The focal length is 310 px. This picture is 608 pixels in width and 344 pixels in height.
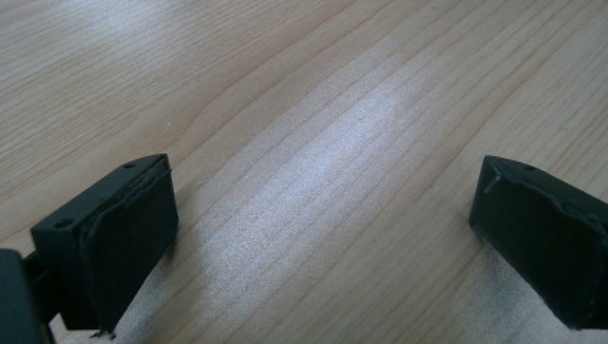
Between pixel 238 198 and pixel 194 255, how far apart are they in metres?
0.02

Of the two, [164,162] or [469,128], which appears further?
[469,128]

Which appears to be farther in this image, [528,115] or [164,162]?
[528,115]

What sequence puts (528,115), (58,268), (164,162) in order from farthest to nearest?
(528,115) → (164,162) → (58,268)

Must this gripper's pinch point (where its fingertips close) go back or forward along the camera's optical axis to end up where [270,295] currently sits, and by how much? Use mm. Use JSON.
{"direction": "back", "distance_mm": 20}

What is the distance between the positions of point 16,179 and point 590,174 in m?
0.20

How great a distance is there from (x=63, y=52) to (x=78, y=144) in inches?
1.78

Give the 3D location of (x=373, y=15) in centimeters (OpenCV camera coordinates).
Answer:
(3.1, -6.9, 13.7)

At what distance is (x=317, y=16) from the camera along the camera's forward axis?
0.14 meters

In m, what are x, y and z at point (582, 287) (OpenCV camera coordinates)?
(0.043, 0.018, 0.048)

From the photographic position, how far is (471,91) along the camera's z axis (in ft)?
0.40

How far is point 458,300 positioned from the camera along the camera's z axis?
0.09 m

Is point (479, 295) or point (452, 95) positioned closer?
point (479, 295)

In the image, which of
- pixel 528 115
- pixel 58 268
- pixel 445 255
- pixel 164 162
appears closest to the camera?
pixel 58 268

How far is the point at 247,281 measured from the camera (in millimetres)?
93

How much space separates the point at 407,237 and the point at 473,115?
0.06m

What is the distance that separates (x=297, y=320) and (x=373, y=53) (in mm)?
104

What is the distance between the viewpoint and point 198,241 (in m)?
0.10

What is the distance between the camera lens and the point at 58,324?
71 mm

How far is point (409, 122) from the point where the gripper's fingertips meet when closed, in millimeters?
36

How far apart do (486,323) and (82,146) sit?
144 mm

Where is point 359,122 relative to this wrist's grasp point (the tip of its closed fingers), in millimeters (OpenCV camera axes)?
(11, -20, 4)

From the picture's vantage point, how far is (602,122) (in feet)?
0.39

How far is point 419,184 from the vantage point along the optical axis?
0.11 metres

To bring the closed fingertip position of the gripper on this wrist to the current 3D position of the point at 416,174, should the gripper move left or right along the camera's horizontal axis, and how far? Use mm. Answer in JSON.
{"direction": "right", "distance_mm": 29}

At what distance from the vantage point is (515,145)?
0.371ft

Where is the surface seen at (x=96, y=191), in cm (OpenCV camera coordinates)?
(-4.1, 0.4, 6.0)
